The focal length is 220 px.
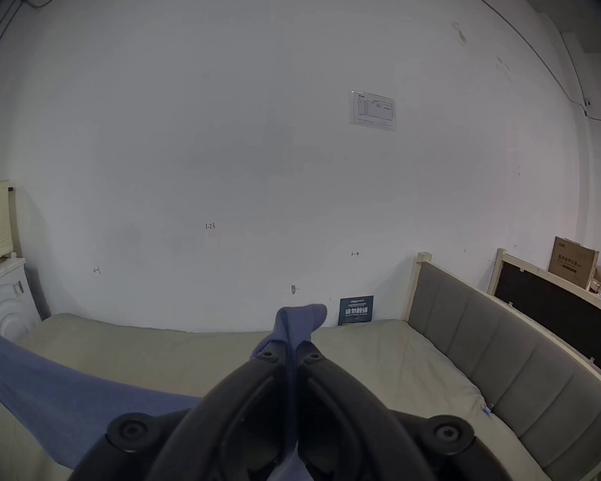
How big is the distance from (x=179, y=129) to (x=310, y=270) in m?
0.80

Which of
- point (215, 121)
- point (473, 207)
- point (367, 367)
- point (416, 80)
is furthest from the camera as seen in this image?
point (473, 207)

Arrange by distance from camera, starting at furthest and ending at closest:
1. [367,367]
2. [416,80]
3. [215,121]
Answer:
[416,80] > [215,121] > [367,367]

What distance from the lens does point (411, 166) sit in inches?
35.71

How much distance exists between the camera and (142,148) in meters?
0.70

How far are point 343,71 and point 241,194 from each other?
69.5 centimetres

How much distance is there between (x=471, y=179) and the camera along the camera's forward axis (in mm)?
985

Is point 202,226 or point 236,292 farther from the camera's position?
point 236,292

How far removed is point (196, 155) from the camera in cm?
75.7

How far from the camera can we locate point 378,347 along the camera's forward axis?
2.612 feet

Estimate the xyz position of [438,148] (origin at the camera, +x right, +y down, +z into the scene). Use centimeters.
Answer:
(69.4, -46.3, 91.1)

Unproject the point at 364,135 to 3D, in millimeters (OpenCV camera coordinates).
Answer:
(271, -443, 844)

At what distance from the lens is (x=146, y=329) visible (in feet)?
2.66

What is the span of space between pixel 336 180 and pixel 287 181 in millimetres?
202

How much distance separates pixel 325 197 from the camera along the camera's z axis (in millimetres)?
878

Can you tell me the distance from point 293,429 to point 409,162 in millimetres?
1064

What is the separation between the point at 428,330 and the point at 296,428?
38.03 inches

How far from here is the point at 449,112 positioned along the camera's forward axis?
2.874 ft

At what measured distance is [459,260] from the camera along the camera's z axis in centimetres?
108.5

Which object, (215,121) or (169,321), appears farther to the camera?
(169,321)

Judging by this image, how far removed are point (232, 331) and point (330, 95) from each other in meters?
1.12

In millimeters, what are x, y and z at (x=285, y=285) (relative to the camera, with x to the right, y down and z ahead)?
(-65, 193, 930)

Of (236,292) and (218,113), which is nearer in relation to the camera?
(218,113)
